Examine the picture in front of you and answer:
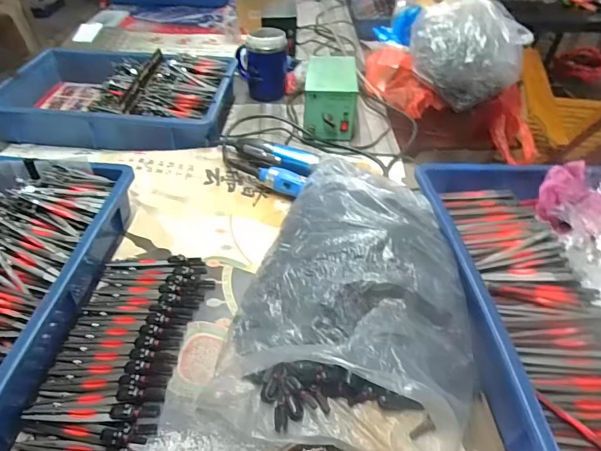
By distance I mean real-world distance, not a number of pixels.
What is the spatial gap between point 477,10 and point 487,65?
116 mm

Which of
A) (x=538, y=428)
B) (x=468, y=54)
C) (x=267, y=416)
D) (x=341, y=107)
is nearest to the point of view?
(x=538, y=428)

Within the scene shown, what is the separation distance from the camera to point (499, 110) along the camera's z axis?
936 mm

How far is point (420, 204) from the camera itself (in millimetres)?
555

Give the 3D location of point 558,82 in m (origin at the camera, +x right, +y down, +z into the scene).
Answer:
(1.368, -0.770, 2.467)

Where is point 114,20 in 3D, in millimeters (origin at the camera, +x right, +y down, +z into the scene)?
(-569, -627, 1229)

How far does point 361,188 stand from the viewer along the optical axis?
1.762 ft

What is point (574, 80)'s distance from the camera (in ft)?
7.999

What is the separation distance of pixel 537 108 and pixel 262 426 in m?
1.222

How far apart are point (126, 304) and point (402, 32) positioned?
885 millimetres

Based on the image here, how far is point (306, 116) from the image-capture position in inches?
29.80

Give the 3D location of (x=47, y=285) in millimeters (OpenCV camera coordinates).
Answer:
(-272, 64, 419)

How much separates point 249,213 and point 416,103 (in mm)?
464

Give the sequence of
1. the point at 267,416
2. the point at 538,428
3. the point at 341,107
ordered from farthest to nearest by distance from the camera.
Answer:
the point at 341,107, the point at 267,416, the point at 538,428

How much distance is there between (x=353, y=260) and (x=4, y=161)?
0.506 metres

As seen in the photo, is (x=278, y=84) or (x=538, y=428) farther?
(x=278, y=84)

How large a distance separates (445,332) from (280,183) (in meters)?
0.320

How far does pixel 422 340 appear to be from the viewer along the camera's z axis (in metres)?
0.417

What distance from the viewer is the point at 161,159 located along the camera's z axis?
0.674 meters

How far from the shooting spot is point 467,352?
0.424 meters

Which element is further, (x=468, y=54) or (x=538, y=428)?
(x=468, y=54)

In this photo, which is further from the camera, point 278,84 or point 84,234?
point 278,84

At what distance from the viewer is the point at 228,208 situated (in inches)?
24.84
